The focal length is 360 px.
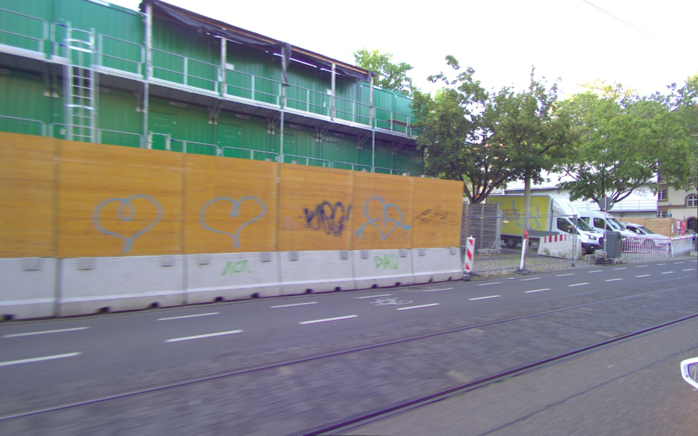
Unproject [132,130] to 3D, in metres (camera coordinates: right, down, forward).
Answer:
(-7.72, -3.05, 12.61)

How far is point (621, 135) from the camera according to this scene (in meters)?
22.8

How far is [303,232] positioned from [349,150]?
10.3 m

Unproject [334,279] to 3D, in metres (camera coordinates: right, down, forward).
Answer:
(-0.44, 1.43, 9.01)

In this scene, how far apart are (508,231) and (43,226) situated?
22.9 meters

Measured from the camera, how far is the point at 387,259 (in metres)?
9.95

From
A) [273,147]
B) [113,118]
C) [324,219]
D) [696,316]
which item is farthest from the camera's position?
[273,147]

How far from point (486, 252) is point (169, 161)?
49.0 ft

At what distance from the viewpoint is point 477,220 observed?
1903 cm

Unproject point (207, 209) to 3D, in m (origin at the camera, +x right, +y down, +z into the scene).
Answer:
(-3.06, -0.24, 7.57)

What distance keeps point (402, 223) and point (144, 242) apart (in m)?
6.44

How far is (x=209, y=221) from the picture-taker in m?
7.63

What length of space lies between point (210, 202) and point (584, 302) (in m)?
8.06

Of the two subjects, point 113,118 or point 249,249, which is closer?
point 249,249

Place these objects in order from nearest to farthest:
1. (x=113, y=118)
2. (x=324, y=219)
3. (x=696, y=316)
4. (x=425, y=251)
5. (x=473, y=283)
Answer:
1. (x=696, y=316)
2. (x=324, y=219)
3. (x=473, y=283)
4. (x=425, y=251)
5. (x=113, y=118)

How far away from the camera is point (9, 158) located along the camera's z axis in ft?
19.5

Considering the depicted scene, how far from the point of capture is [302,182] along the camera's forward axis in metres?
8.67

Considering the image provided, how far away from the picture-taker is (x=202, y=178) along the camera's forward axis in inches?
297

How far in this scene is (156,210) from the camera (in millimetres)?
7107

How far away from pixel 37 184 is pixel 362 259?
22.4ft

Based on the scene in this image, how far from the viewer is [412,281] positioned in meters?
10.3

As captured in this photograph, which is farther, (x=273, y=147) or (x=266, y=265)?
(x=273, y=147)

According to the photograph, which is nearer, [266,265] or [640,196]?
[266,265]
